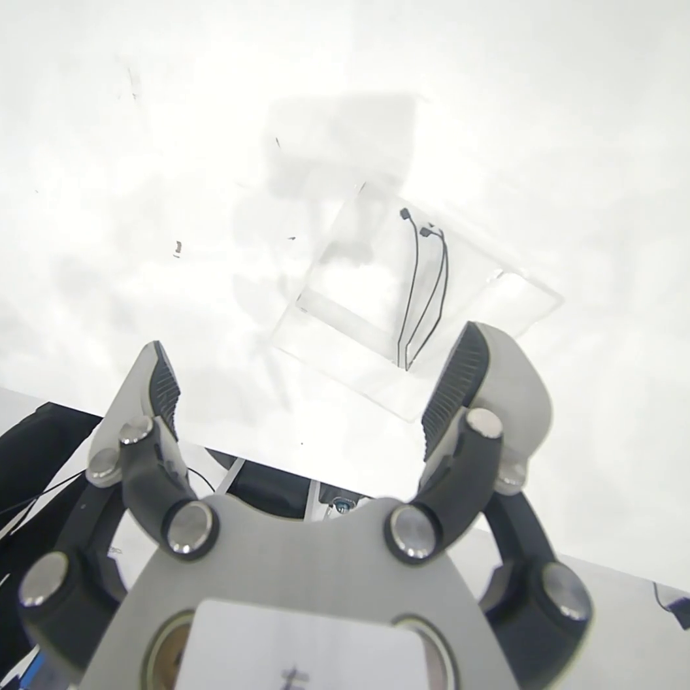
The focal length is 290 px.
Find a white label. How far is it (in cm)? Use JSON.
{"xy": [240, 645], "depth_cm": 4.5}
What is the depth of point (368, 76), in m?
0.125
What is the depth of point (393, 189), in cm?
14.4
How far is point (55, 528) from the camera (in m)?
0.618
